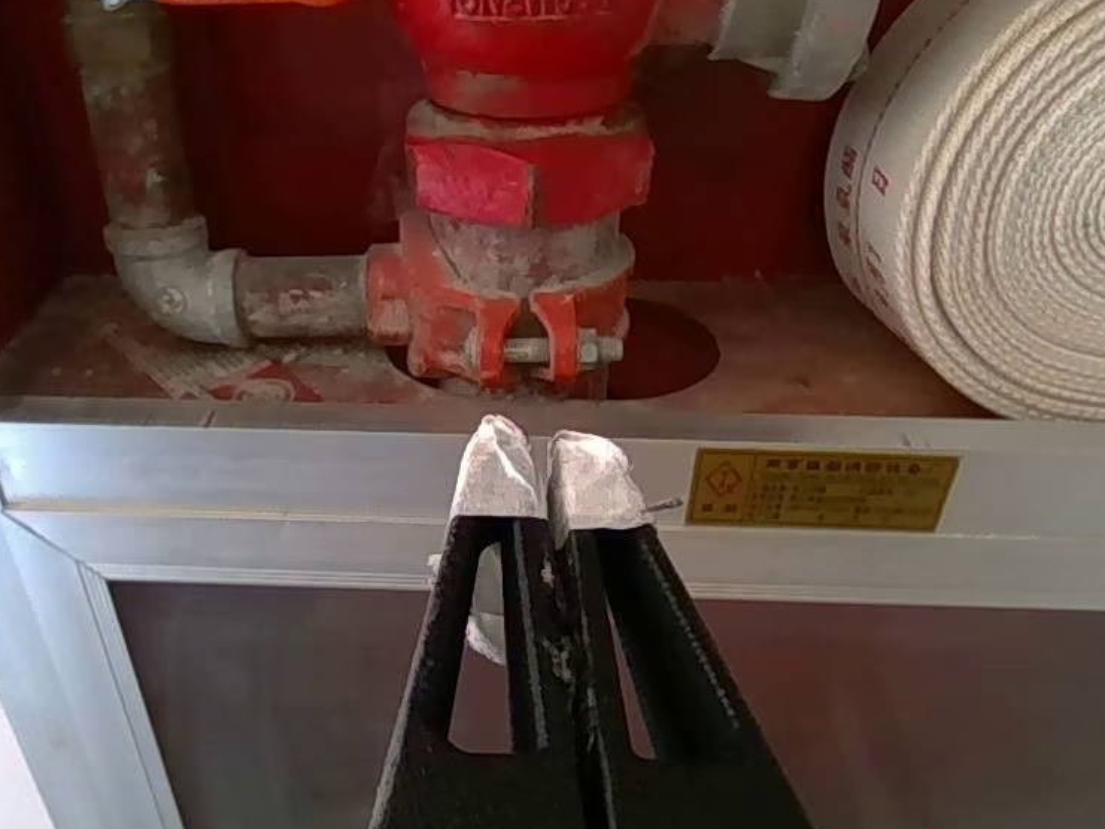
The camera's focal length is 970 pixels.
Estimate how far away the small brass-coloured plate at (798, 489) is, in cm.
35.0
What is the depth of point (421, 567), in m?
0.383
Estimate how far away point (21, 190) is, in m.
0.439
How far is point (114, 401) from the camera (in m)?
0.372
